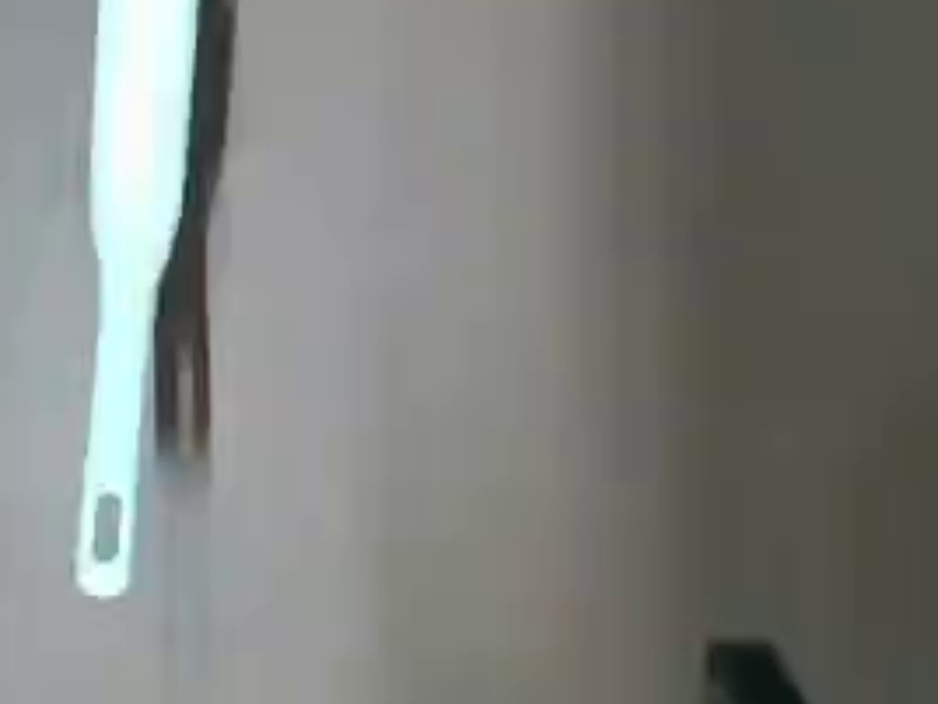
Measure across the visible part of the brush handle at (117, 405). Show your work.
True size ≈ 14.1 cm
Endpoints: (100, 597), (128, 287)
Size in pixels = √((128 - 100)² + (597 - 287)²) = 311 px
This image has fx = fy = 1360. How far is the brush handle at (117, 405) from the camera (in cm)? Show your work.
Depth = focal length × true size / size in pixels = 1360 × 14.1 / 311 = 61.7 cm
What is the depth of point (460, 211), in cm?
60.2
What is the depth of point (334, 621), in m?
0.64
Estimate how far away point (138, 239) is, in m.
0.57
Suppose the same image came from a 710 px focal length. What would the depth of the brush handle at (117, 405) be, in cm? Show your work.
Depth = focal length × true size / size in pixels = 710 × 14.1 / 311 = 32.2 cm
